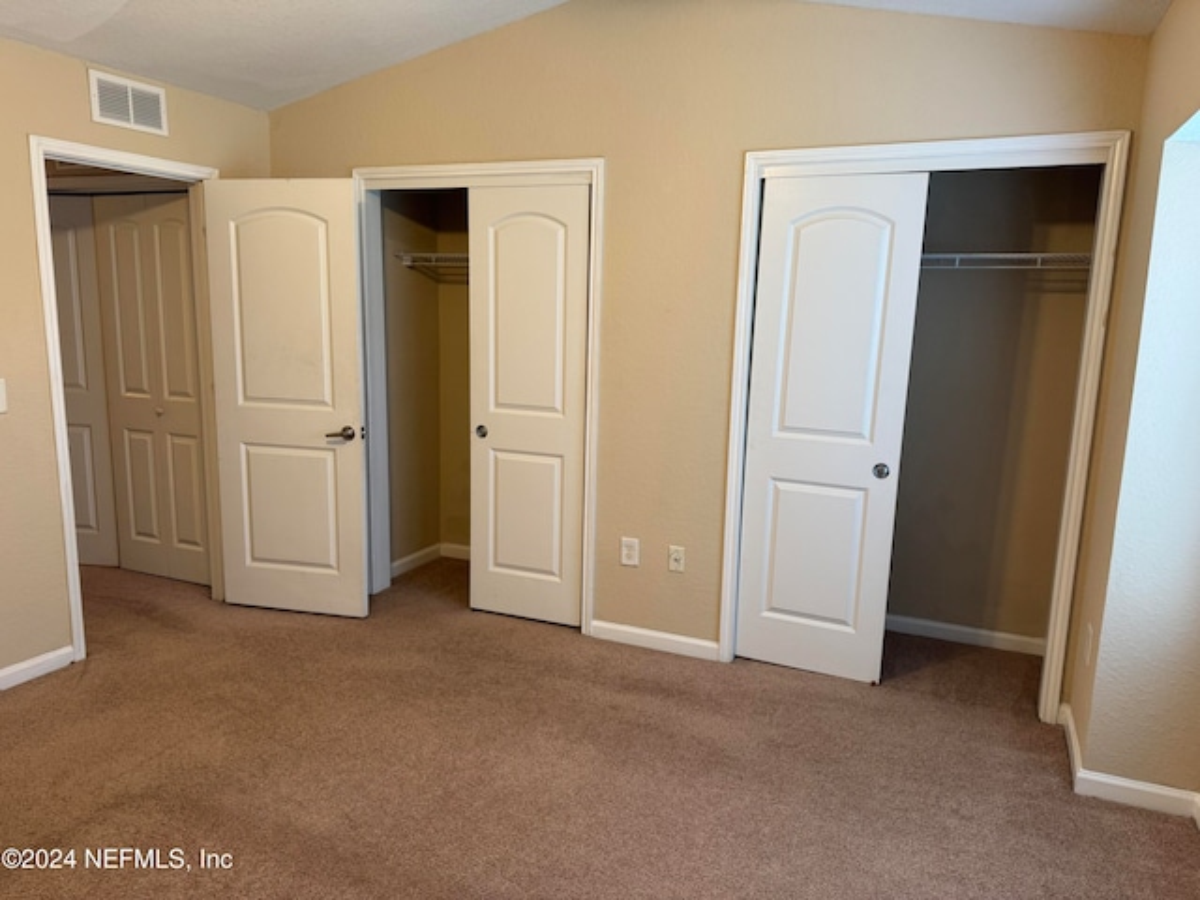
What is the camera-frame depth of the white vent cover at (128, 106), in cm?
319.7
